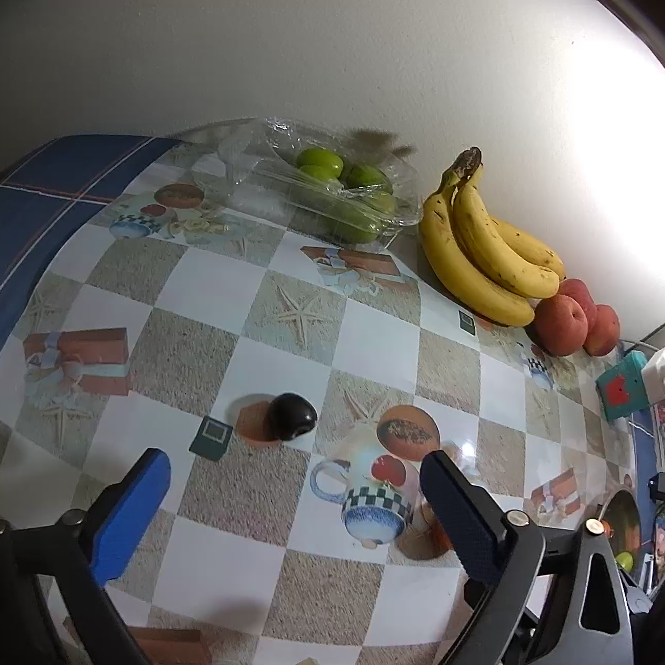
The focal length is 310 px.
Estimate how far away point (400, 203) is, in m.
0.257
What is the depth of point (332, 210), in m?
0.245
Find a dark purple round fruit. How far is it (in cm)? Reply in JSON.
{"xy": [289, 416], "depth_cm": 17.6}
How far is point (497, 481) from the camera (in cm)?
20.4
